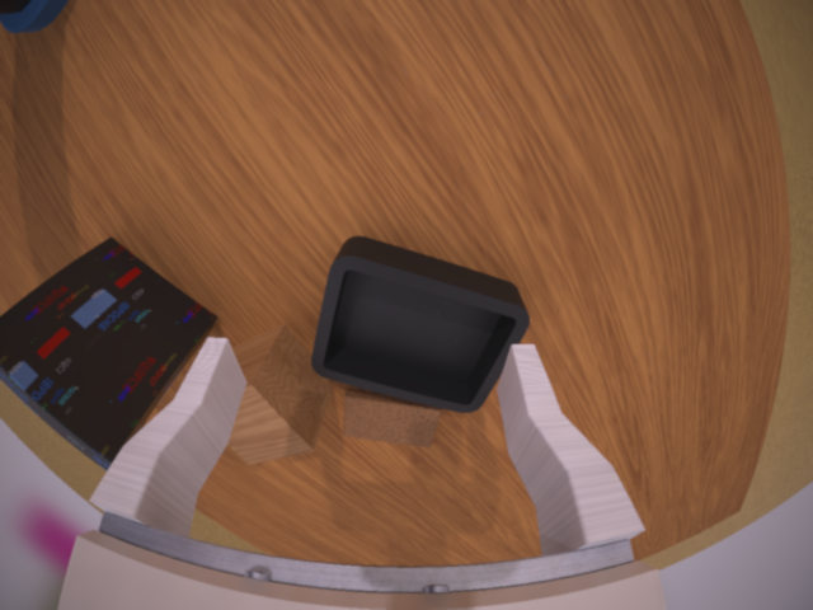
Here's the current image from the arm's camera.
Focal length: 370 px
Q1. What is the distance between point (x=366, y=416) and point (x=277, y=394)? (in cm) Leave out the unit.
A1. 7.2

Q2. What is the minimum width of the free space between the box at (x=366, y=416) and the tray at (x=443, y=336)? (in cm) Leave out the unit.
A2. 1.7

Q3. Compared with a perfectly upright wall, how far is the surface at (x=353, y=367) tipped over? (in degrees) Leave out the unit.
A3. 0

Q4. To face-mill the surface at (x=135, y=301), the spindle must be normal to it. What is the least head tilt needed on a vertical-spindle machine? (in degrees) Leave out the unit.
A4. 90

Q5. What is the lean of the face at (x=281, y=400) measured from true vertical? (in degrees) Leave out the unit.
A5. 0

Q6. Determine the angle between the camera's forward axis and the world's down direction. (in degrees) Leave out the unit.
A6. 31

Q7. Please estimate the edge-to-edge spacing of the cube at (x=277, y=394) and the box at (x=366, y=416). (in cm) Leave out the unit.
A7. 0.9

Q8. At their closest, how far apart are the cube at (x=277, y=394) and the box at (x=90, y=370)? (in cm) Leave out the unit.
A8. 1.6

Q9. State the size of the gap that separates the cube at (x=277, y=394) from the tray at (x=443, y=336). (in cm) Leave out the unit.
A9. 1.4

